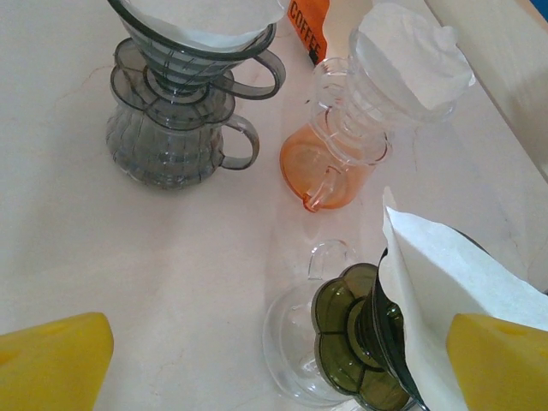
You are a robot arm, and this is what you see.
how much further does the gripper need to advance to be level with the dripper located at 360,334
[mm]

89 millimetres

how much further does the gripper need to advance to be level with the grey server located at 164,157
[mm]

206 millimetres

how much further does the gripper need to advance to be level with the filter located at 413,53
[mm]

216 millimetres

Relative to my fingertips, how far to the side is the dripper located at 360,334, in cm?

Right by 5.3 centimetres

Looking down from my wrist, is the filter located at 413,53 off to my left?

Nope

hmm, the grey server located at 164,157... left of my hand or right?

Left

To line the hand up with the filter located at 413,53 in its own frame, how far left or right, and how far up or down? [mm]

Right by 104 millimetres, up by 66 millimetres

